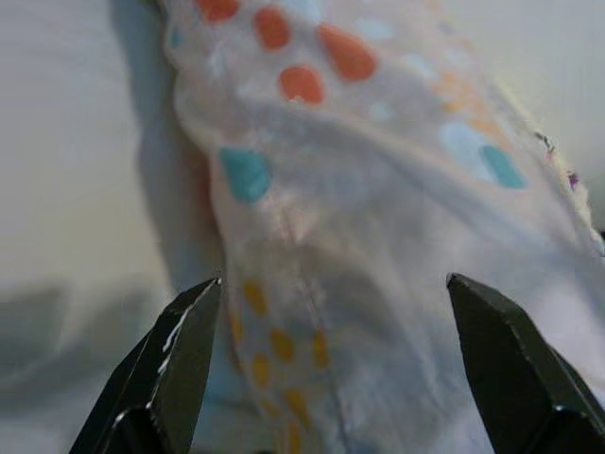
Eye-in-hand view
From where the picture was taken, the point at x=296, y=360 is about 15 cm away.
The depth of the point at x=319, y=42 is 17 cm.
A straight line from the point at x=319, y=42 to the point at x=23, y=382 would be 18 cm long.
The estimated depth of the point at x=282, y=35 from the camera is 17 cm.
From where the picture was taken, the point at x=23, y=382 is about 14 cm away.
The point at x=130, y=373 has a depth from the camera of 7 cm.
